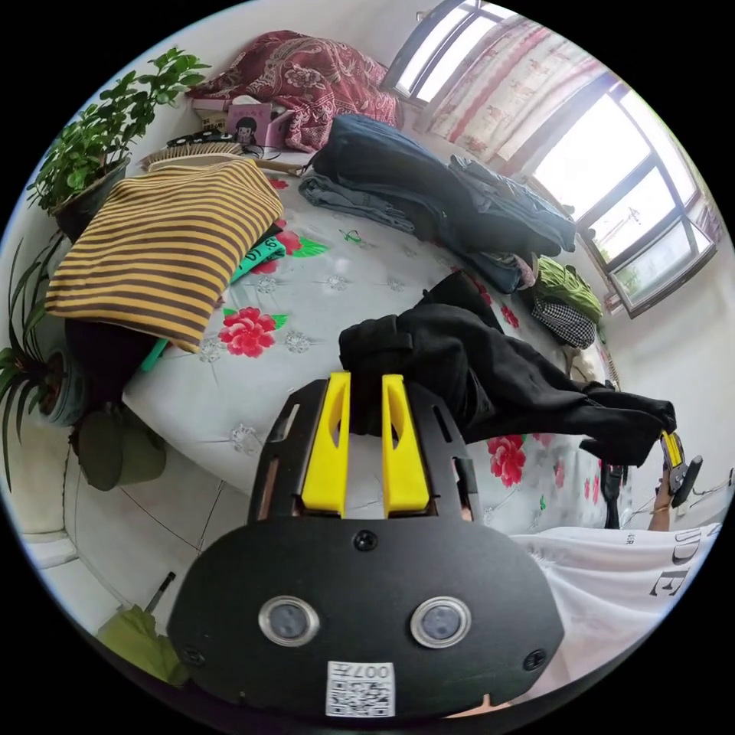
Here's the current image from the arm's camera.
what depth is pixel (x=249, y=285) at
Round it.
28 cm
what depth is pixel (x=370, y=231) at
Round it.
44 cm
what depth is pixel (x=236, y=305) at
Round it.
26 cm
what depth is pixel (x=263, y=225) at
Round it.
22 cm
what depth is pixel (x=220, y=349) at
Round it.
23 cm
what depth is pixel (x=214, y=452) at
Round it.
19 cm
